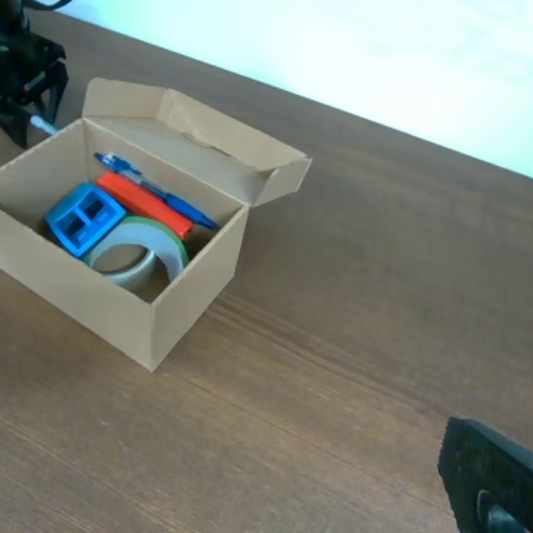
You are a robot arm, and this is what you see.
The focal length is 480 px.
Q1. How far forward must the end effector still travel before its fingertips draw level with the blue block?
A1. Roughly 315mm.

Q2. pointing line of jaws within 50mm of the white tape roll near (142, 231)
A2. Nope.

Q3. Is the blue block positioned to the left or right of the gripper in this frame?
A3. Left.

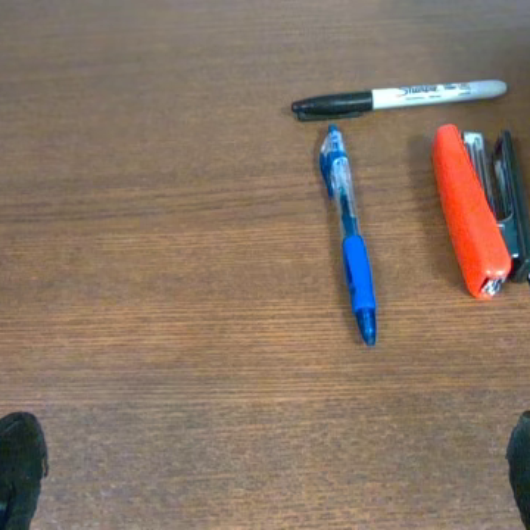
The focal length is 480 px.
Q4. How far forward must the end effector still travel before its fingertips draw level with the blue pen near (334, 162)?
A4. Roughly 199mm.

Q5. pointing line of jaws within 10mm of the blue pen
A5. Nope.

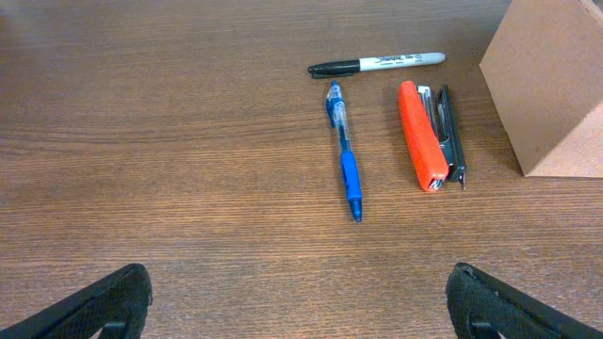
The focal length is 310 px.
Q6. How far forward must the end effector still travel before its fingertips draw level with the blue pen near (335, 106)?
A6. Roughly 198mm.

